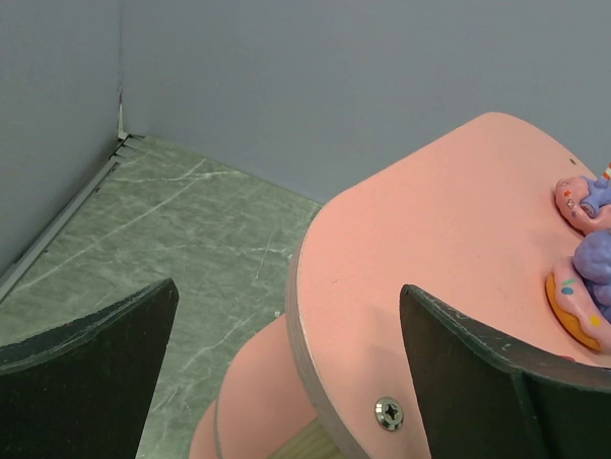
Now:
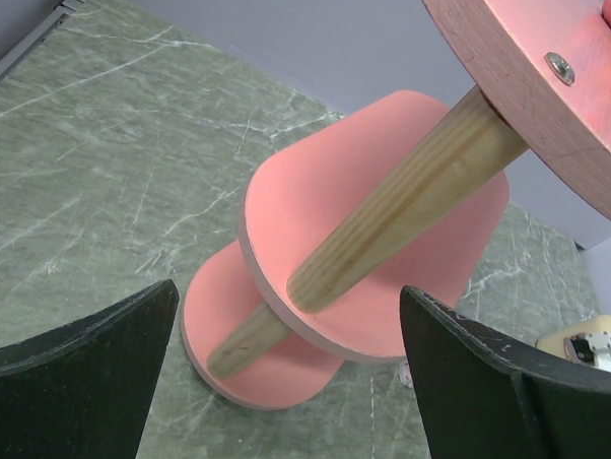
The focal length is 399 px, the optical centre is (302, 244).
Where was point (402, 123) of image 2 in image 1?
hidden
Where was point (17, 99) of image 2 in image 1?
[70, 252]
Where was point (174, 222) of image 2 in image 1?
[191, 357]
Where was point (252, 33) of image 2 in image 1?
[273, 159]
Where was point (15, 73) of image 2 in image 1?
[70, 228]
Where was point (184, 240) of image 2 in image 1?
[199, 374]
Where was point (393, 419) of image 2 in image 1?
out of view
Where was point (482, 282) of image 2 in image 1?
hidden
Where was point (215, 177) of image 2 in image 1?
[232, 306]
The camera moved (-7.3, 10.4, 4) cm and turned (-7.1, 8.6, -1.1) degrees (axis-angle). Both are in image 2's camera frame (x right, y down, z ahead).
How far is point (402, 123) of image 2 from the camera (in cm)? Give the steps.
In image 1: hidden, so can't triangulate
Depth ≈ 41.8 cm
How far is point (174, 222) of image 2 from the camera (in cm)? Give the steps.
In image 1: (191, 357)
Lens distortion: small
Corrected for the turn = (191, 357) rotated by (7.1, -8.6, 1.1) degrees = (125, 307)
Parallax in y = 307 − 222 = 85 px
Pixels from centre = 307 − 244 = 63 px
Depth = (focal length × move down − pixels from centre × move ahead) ÷ parallax = (399 × 10.4 − 63 × 4) ÷ 85 = (4149.6 − 252) ÷ 85 = 3897.6 ÷ 85 = 45.9 cm
